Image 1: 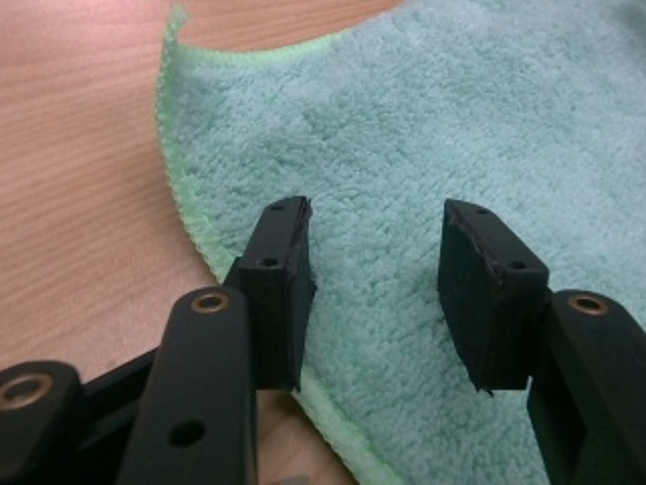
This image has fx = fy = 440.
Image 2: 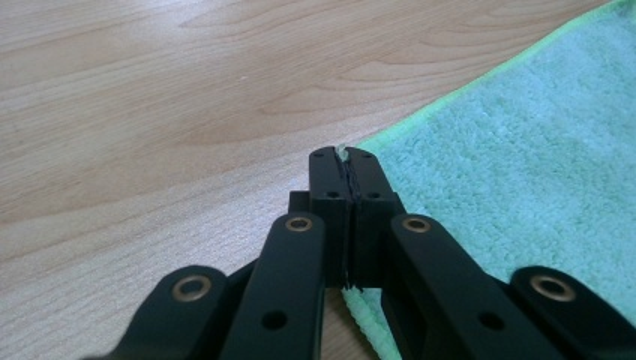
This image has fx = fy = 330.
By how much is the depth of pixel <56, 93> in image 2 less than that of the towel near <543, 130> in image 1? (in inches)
1.0 inches
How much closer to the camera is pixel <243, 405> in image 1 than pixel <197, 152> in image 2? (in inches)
2.6 inches
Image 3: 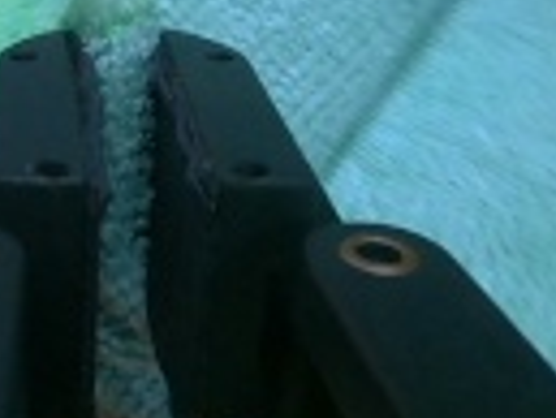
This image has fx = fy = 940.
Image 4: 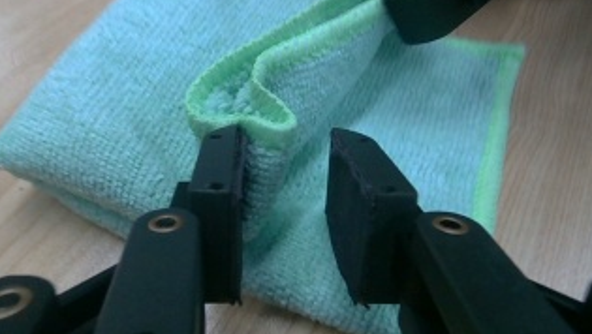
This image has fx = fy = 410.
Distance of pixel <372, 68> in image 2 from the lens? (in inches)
~5.9 inches
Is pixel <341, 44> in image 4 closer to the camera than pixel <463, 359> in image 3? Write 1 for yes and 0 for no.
0
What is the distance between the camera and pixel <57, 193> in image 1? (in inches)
~4.5 inches
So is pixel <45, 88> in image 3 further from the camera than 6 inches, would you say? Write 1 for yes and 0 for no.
0
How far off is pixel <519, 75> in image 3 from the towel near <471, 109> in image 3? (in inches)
~0.4 inches
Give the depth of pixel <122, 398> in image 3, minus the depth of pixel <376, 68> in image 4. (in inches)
-2.0 inches
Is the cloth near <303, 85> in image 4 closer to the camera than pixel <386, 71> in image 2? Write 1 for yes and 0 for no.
1
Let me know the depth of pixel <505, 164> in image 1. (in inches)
~5.1 inches
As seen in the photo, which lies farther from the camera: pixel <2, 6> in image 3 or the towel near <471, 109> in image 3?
the towel near <471, 109> in image 3
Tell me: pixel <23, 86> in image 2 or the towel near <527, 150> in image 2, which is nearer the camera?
pixel <23, 86> in image 2
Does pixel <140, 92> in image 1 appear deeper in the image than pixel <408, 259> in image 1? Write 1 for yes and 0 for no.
1
